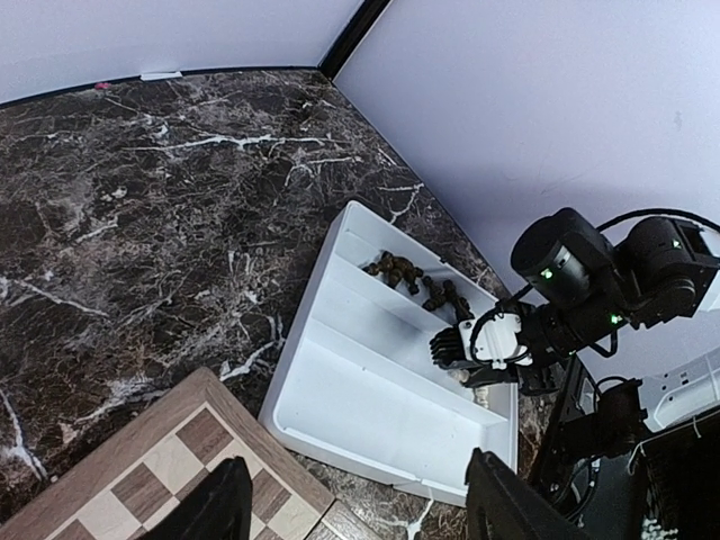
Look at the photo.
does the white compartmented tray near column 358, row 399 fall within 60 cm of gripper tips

yes

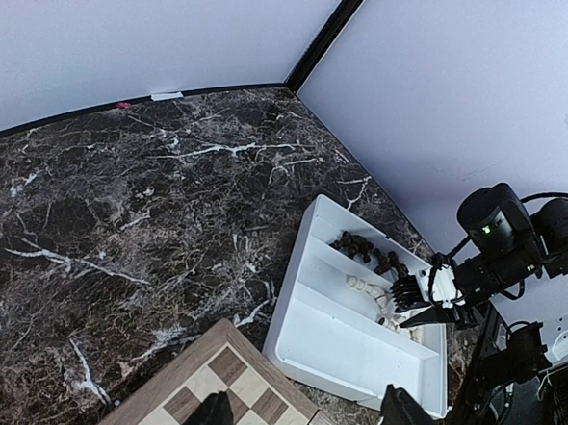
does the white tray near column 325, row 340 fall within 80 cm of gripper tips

yes

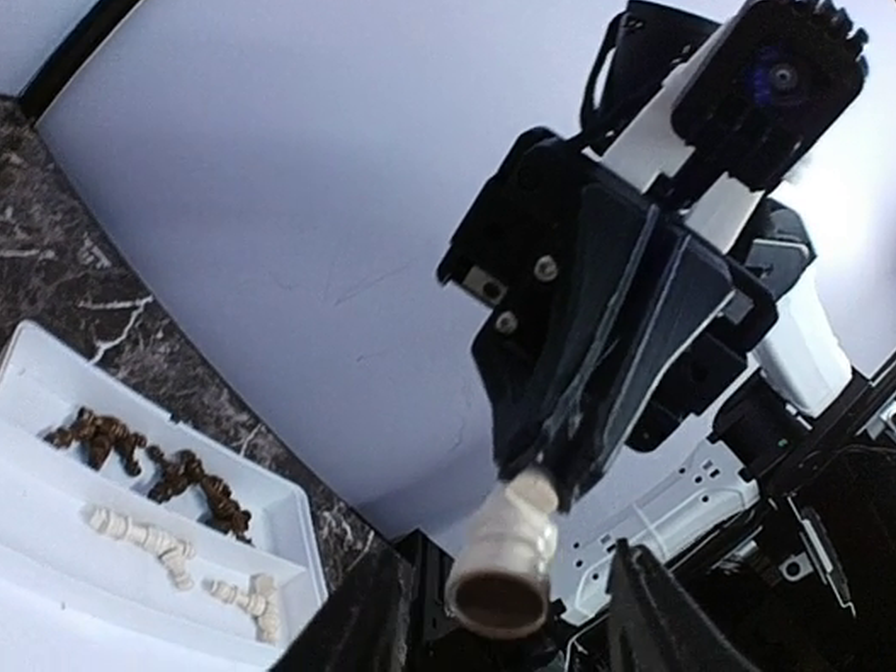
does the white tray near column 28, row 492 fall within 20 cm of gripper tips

no

